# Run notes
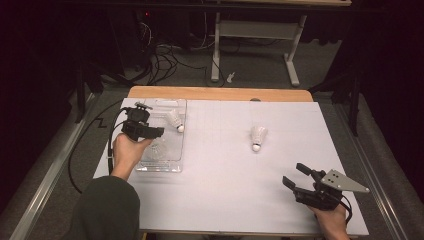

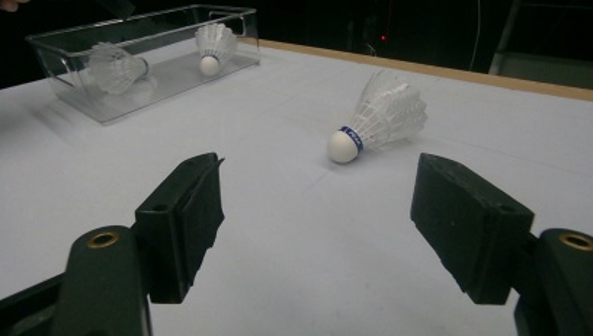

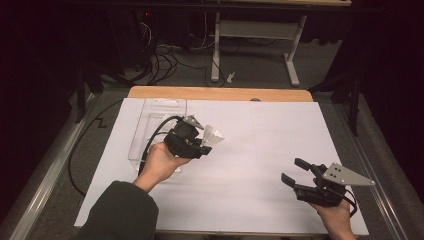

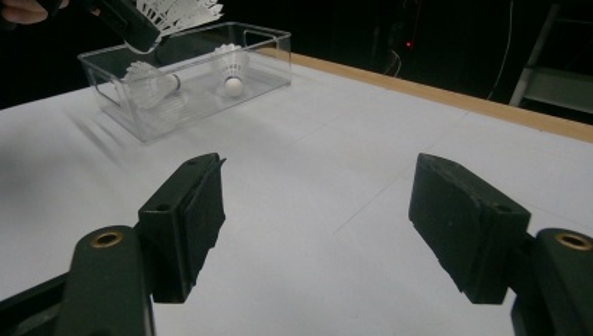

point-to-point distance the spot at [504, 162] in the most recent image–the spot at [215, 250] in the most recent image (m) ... 0.29
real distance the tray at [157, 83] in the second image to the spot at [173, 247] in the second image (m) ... 0.35
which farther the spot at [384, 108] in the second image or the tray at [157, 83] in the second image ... tray at [157, 83] in the second image
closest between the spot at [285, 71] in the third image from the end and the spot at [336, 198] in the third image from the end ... spot at [336, 198] in the third image from the end
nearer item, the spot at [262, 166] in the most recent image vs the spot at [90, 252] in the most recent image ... spot at [90, 252] in the most recent image
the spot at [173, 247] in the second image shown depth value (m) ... 0.07
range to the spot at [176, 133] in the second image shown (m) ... 0.32
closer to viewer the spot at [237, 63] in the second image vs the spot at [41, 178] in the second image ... spot at [41, 178] in the second image
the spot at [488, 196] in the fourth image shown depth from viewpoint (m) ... 0.07
